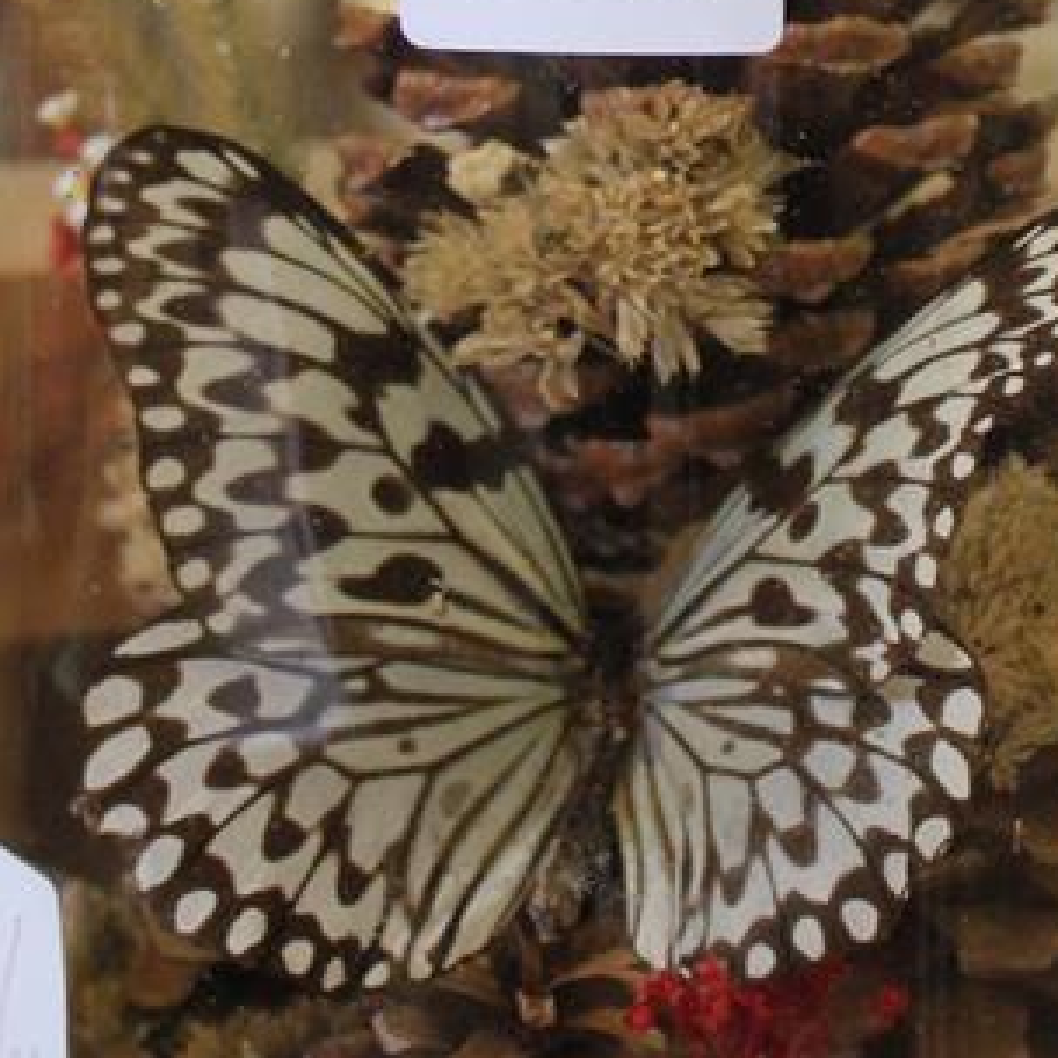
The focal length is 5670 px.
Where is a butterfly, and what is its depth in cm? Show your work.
Position in the image: (478, 624)
Edge pixels: (168, 555), (983, 697)
Size in the image = sqrt((983 - 168)^2 + (697 - 555)^2) = 827 px
True size ≈ 7.5 cm
Distance = focal length * true size / size in the image = 5670 * 7.5 / 827 = 51.4 cm
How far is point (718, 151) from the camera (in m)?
0.508
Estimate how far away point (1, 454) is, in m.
0.579
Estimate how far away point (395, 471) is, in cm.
51.8
